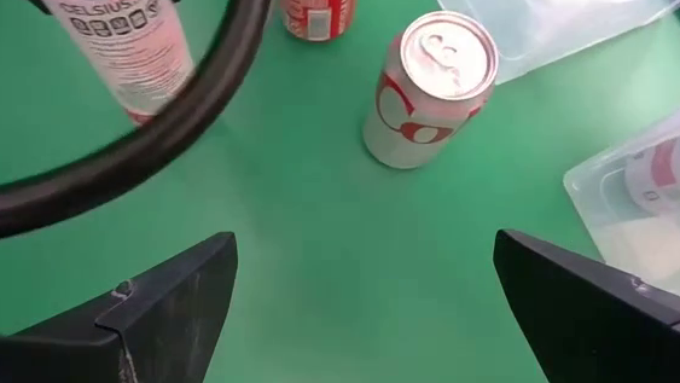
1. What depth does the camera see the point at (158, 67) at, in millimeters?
229 mm
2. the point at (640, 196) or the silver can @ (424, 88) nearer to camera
The silver can @ (424, 88)
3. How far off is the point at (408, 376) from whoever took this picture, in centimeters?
29.3 cm
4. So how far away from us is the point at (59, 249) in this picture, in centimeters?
29.4 cm
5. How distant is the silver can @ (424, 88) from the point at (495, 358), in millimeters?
218 mm
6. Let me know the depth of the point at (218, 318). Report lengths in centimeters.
9.4 cm
